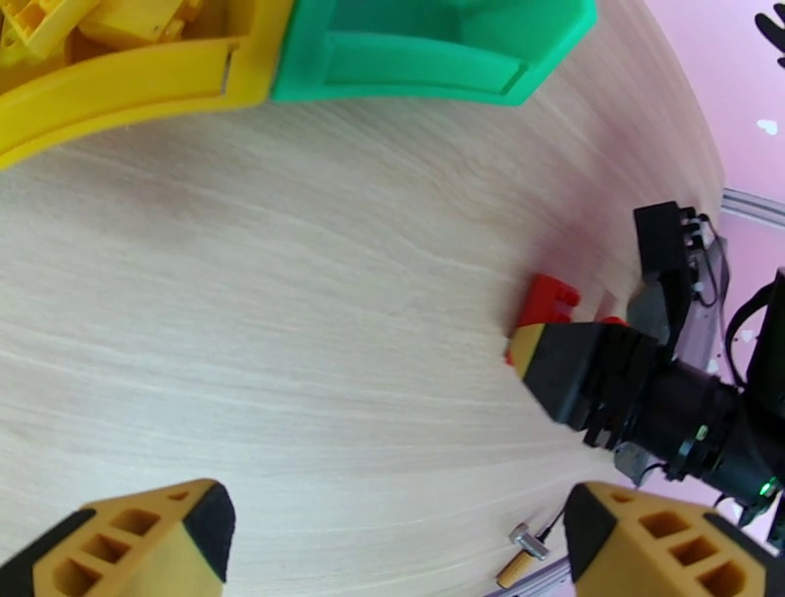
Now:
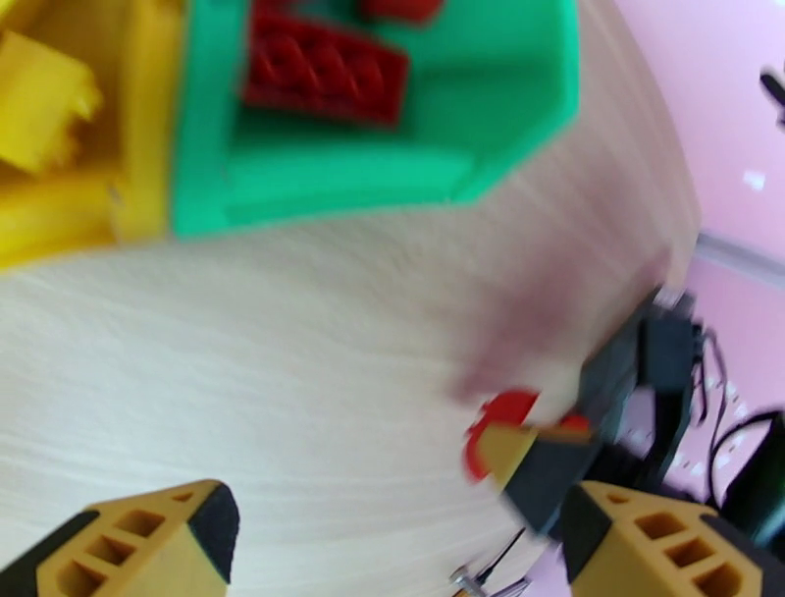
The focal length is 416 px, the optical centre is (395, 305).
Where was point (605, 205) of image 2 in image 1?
[635, 142]
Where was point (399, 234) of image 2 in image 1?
[457, 143]
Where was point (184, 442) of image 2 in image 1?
[257, 341]
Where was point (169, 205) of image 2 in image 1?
[278, 66]
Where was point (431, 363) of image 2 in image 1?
[492, 273]
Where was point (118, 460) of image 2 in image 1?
[184, 363]
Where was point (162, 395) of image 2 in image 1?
[238, 286]
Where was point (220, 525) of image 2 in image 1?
on the gripper
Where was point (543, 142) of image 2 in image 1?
[572, 45]
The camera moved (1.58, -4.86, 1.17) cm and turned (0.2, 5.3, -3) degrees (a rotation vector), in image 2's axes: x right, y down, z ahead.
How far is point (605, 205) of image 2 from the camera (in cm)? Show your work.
Match in image 1: (635, 142)
Lens distortion: too large to triangulate
Depth by eye ≈ 29.8 cm
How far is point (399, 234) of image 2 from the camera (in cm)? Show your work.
Match in image 1: (457, 143)
Lens distortion: too large to triangulate
Depth by eye ≈ 19.2 cm
